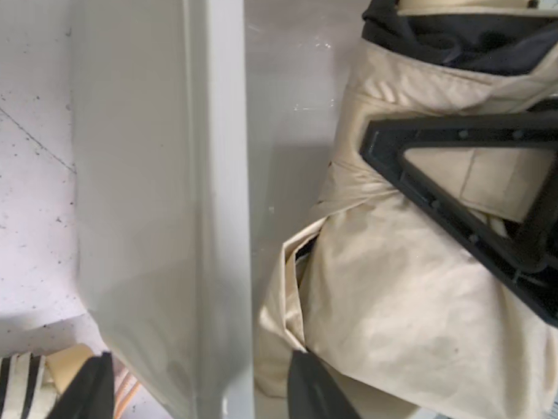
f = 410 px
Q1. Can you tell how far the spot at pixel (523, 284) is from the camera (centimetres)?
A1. It's roughly 15.9 centimetres from the lens.

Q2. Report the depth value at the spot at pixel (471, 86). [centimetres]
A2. 15.8 centimetres from the camera.

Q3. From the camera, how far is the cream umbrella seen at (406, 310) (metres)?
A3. About 0.183 metres from the camera.

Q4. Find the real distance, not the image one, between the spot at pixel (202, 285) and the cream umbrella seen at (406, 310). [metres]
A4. 0.109 metres

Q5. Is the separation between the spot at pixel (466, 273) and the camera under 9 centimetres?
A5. No.

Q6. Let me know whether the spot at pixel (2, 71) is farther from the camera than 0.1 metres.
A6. Yes.

